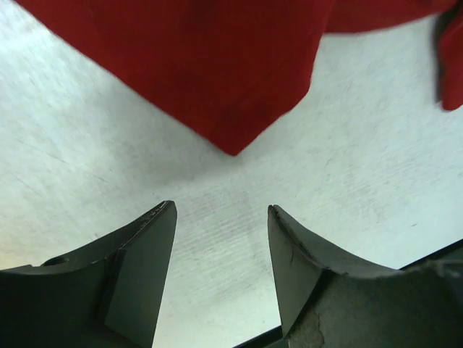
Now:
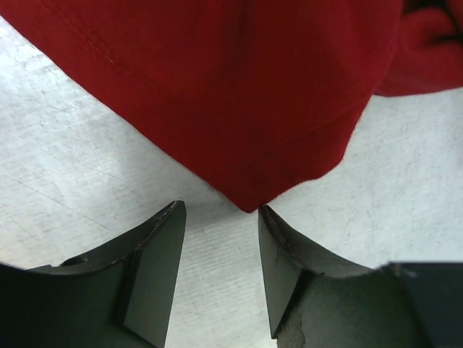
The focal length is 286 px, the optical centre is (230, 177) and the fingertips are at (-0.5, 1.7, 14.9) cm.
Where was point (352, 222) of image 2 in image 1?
[331, 162]
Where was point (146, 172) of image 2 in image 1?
[135, 124]
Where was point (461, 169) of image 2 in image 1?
[427, 105]
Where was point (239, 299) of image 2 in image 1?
[233, 242]
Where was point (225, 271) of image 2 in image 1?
[217, 216]
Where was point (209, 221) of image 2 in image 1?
[198, 168]
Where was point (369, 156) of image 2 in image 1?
[341, 97]
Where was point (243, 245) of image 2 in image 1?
[232, 190]
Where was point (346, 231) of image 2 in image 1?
[326, 172]
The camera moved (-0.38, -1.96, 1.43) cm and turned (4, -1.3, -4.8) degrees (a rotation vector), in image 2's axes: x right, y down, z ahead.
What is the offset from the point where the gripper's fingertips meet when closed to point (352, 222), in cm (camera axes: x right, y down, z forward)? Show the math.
Match in image 1: (331, 162)
Lens distortion: small
Without the rotation = (331, 162) rotated by (-4, 1.3, 4.8) degrees = (338, 191)
Disparity in y = 191 - 222 = -31 px
Pixels from centre = 191 - 177 = 14 px
Depth = (focal length × move down - pixels from centre × move ahead) / disparity = (286 × (-1.96) - 14 × 1.43) / (-31) = (-560.56 - 20.02) / (-31) = -580.58 / (-31) = 18.7 cm
Right of the camera = (x - centre x) × depth / focal length = (352 - 230) × 18.7 / 286 = 8.0 cm
Down from the camera = (y - centre y) × depth / focal length = (222 - 177) × 18.7 / 286 = 2.9 cm
Offset = (right, down, depth) - fingertips = (8.0, 2.9, 18.7) - (-0.5, 1.7, 14.9) = (8.5, 1.2, 3.8) cm
Would closing now pinch that exact spot? no
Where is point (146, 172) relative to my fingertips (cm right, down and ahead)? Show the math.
Match in image 1: (135, 124)
Lens distortion: small
Without the rotation = (135, 124) rotated by (-4, 1.3, 4.8) degrees = (147, 137)
Disparity in y = 137 - 172 = -35 px
Pixels from centre = 137 - 177 = -40 px
Depth = (focal length × move down - pixels from centre × move ahead) / disparity = (286 × (-1.96) - (-40) × 1.43) / (-35) = (-560.56 - (-57.2)) / (-35) = -503.36 / (-35) = 14.4 cm
Right of the camera = (x - centre x) × depth / focal length = (146 - 230) × 14.4 / 286 = -4.2 cm
Down from the camera = (y - centre y) × depth / focal length = (172 - 177) × 14.4 / 286 = -0.3 cm
Offset = (right, down, depth) - fingertips = (-4.2, -0.3, 14.4) - (-0.5, 1.7, 14.9) = (-3.7, -2.0, -0.5) cm
Would closing now pinch that exact spot? maybe
